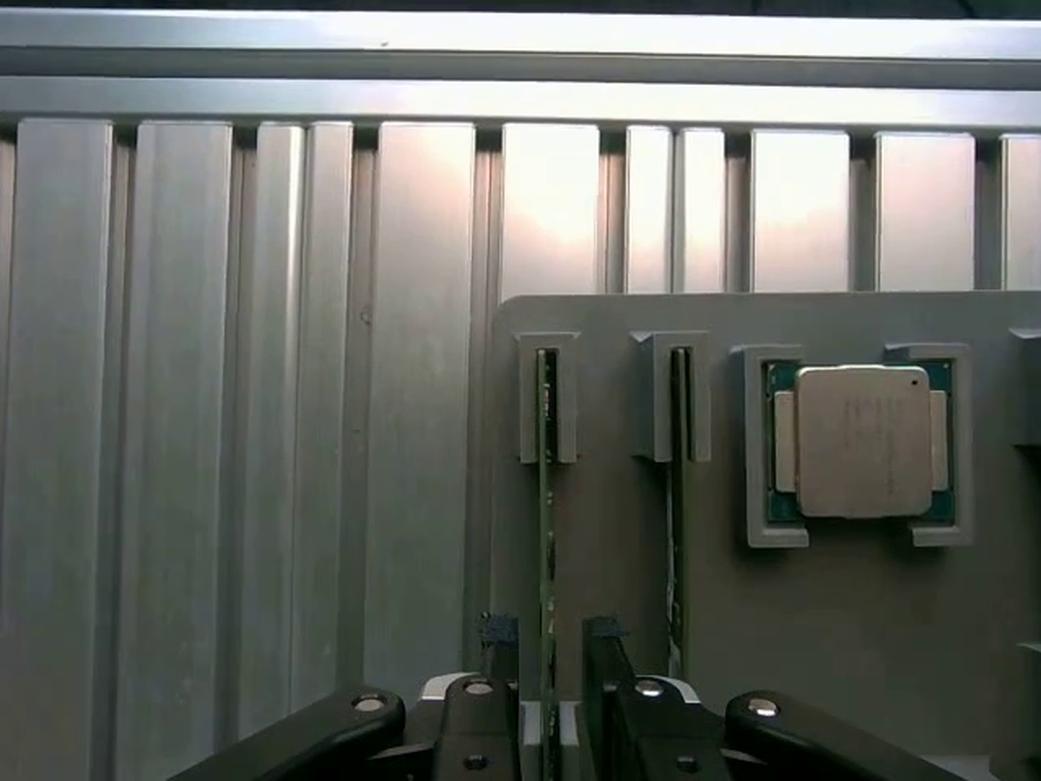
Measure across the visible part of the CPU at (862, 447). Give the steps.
Real size ≈ 5.7 cm
Opposite edges: (768, 452), (968, 443)
Size in pixels = √((968 - 768)² + (452 - 443)²) = 200 px
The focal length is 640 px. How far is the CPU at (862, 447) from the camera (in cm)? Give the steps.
Depth = focal length × real size / size in pixels = 640 × 5.7 / 200 = 18.2 cm
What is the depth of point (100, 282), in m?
0.21
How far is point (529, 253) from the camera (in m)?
0.20
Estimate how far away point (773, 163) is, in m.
0.20
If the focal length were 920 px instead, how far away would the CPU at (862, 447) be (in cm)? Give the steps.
Depth = focal length × real size / size in pixels = 920 × 5.7 / 200 = 26.2 cm
